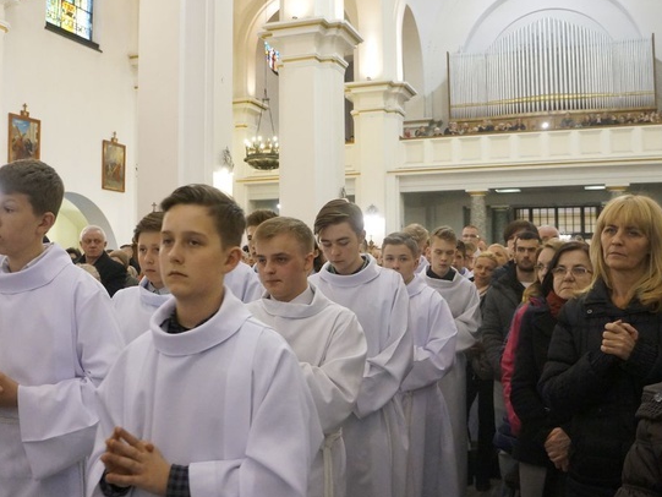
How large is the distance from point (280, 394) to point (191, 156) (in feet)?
25.1

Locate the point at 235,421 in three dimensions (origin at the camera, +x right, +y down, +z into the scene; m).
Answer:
(-0.27, 0.49, 1.99)

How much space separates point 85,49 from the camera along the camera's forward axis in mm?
17700

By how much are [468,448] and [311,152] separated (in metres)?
7.51

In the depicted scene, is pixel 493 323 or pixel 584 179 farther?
pixel 584 179

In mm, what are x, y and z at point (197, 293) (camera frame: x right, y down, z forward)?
(-389, 131, 2072)

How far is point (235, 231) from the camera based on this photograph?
2.22m

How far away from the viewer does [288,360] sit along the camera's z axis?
2.06 meters

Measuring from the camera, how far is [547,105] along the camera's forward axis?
2267cm

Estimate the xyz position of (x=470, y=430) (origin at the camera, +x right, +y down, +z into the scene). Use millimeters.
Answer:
(1349, 1758, 6831)

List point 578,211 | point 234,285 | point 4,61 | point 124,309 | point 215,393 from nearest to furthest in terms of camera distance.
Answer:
point 215,393, point 124,309, point 234,285, point 4,61, point 578,211

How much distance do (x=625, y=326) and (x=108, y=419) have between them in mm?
1799

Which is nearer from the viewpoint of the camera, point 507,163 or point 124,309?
point 124,309

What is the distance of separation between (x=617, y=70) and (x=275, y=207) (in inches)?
464

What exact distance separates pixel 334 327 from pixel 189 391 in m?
1.20

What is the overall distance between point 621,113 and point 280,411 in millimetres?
22177

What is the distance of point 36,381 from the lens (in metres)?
2.72

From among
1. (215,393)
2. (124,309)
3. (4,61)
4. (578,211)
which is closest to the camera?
(215,393)

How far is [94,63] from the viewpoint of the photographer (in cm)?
1802

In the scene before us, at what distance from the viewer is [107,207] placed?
18.1m

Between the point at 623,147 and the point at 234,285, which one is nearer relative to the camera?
the point at 234,285

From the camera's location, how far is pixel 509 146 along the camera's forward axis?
19713 millimetres

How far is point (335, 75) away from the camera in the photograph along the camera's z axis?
43.1 feet
